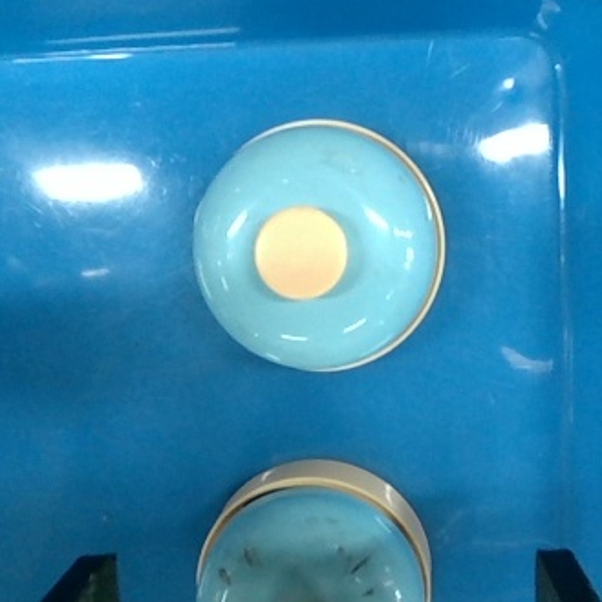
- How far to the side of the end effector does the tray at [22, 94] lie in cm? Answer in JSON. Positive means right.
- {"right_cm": -8.5}
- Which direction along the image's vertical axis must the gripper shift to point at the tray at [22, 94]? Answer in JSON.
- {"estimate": "up"}
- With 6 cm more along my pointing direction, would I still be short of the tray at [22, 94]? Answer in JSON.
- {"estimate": false}
